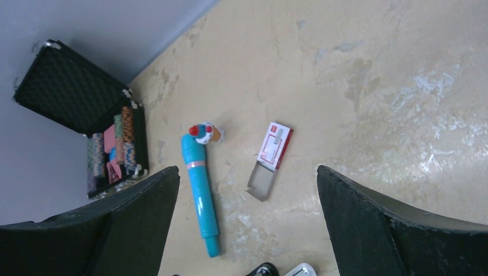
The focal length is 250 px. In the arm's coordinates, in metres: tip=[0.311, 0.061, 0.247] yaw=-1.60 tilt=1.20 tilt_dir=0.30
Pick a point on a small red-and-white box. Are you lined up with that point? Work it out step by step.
Small red-and-white box: pixel (278, 134)
Going straight down, the gripper lands at: (360, 198)
Error right in the image ≈ -0.106 m
Error up in the image ≈ 0.101 m
Image right, in the arm's axes = (cos(yaw), sin(yaw)) = (cos(-1.60), sin(-1.60)) = (-0.029, -1.000)
Image up, in the arm's axes = (-sin(yaw), cos(yaw)) = (1.000, -0.029)
Move = error right × image right + error up × image up = -0.106 × (-0.029, -1.000) + 0.101 × (1.000, -0.029) = (0.104, 0.103) m
Goal = tip + move = (0.311, 0.061) + (0.104, 0.103) = (0.415, 0.164) m
Distance to move = √(0.104² + 0.103²) = 0.146 m
Lined up (within 0.02 m)? 0.146 ≥ 0.02, so no
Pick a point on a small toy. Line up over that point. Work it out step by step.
Small toy: pixel (204, 131)
Going straight down, the gripper lands at: (360, 198)
Error right in the image ≈ -0.229 m
Error up in the image ≈ 0.118 m
Image right, in the arm's axes = (cos(yaw), sin(yaw)) = (cos(-1.60), sin(-1.60)) = (-0.029, -1.000)
Image up, in the arm's axes = (-sin(yaw), cos(yaw)) = (1.000, -0.029)
Move = error right × image right + error up × image up = -0.229 × (-0.029, -1.000) + 0.118 × (1.000, -0.029) = (0.125, 0.226) m
Goal = tip + move = (0.311, 0.061) + (0.125, 0.226) = (0.436, 0.287) m
Distance to move = √(0.125² + 0.226²) = 0.258 m
Lined up already (within 0.02 m)? 0.258 ≥ 0.02, so no
